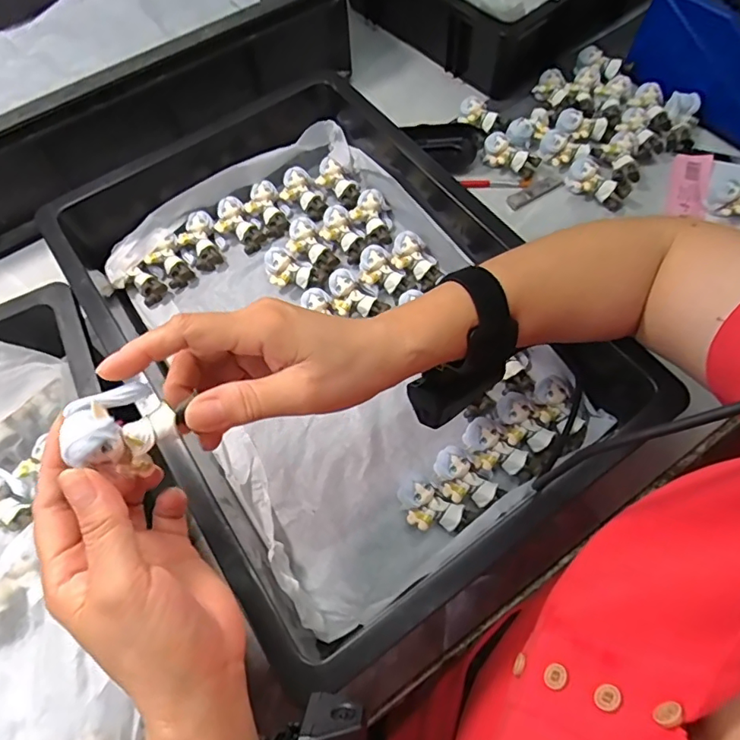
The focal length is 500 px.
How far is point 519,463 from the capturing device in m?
0.38

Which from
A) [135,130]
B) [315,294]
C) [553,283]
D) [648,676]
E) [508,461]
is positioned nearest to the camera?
[648,676]

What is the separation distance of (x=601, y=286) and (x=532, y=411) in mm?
133

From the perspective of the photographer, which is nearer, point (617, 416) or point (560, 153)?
point (617, 416)

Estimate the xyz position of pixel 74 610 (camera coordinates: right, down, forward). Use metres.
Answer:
(-0.122, 0.099, 0.206)

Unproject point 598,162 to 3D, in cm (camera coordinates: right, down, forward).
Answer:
(22.7, -20.6, 49.6)

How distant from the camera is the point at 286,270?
1.564 feet

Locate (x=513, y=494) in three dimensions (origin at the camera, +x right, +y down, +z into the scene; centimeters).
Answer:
(10.6, 9.3, 37.2)

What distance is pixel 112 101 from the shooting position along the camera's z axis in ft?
1.54

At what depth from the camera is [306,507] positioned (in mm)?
393

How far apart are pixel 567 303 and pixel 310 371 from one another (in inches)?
6.52

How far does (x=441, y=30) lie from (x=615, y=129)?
8.50 inches

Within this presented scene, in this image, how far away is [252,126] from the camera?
52.8 cm

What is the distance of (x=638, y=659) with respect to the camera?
22.1cm

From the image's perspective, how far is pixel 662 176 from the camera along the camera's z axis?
1.596ft

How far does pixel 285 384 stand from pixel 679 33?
19.19 inches

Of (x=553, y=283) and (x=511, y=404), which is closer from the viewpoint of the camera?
(x=553, y=283)

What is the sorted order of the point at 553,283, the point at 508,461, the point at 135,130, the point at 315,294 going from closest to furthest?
the point at 553,283 < the point at 508,461 < the point at 315,294 < the point at 135,130

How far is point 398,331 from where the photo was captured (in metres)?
0.28

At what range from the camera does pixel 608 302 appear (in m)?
0.30

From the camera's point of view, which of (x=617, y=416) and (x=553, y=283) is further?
(x=617, y=416)

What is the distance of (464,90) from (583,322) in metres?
0.39

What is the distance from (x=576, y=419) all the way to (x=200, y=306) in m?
0.35
